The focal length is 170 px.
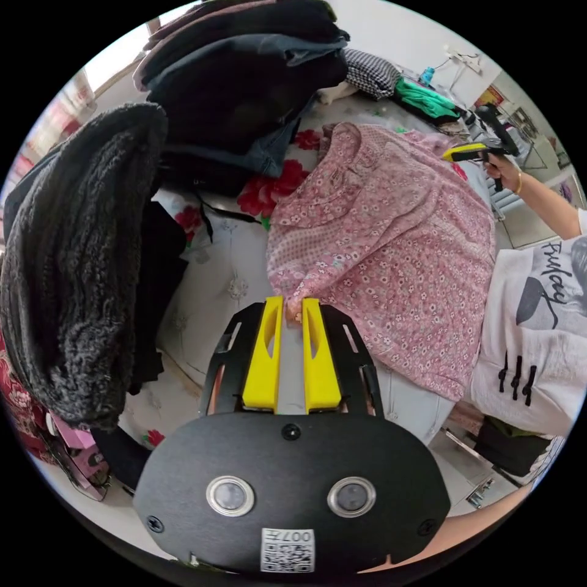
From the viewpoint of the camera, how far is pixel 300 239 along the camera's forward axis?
0.927 feet

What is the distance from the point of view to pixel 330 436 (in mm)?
45

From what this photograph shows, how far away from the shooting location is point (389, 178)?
300 millimetres

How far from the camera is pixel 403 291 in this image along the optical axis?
29.9 centimetres

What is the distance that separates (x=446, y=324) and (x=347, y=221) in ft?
1.038

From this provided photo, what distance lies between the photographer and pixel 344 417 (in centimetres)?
5.0

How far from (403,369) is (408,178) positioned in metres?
0.432

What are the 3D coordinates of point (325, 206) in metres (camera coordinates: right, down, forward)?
(0.055, -0.174, 0.293)

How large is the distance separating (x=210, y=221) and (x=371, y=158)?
15.91 inches

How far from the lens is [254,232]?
310mm

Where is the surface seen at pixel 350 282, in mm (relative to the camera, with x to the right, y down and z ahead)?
(95, -30, 291)

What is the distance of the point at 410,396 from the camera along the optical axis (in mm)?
293

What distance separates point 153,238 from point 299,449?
284 millimetres

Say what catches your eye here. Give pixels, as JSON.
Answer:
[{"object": "white printed shirt", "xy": [537, 343]}]

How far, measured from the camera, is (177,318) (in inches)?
11.56
